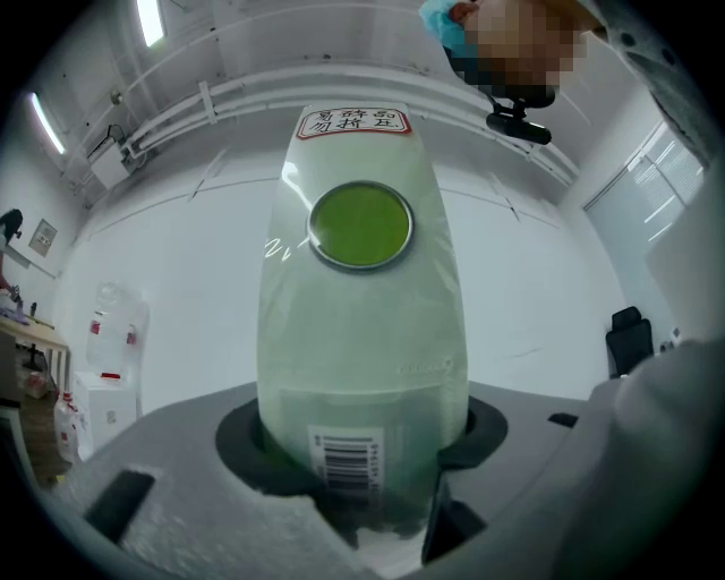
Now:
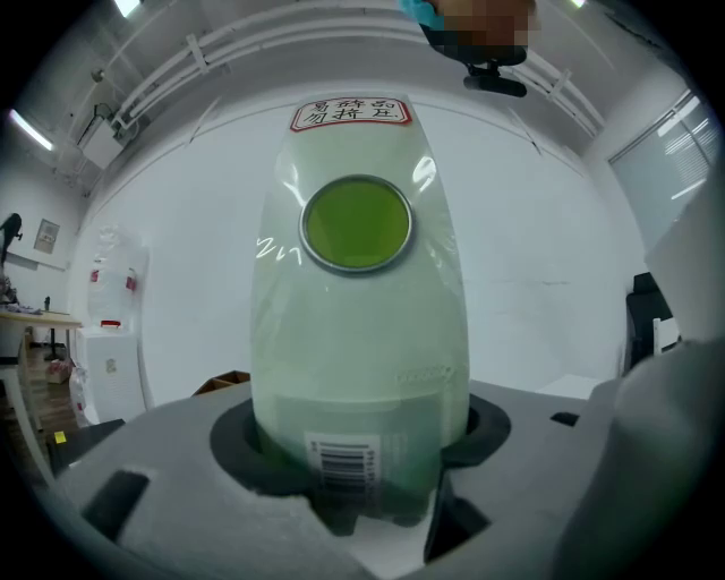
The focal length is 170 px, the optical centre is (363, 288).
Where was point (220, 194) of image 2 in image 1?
[222, 271]
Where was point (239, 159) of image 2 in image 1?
[240, 235]
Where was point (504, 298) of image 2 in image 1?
[476, 378]
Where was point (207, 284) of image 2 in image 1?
[211, 362]
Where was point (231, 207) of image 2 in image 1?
[233, 289]
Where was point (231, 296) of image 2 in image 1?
[235, 377]
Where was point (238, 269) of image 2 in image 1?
[241, 353]
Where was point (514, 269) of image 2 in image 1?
[487, 349]
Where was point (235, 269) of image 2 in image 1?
[238, 353]
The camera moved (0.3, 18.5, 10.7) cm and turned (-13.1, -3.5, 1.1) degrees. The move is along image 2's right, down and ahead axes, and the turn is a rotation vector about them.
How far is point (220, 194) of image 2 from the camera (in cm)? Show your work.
Same point in image 1: (222, 271)
Lens distortion: too large to triangulate
Depth by eye ≈ 54.3 cm
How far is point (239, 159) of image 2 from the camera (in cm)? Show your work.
Same point in image 1: (240, 235)
Lens distortion: too large to triangulate
Depth by eye ≈ 57.6 cm
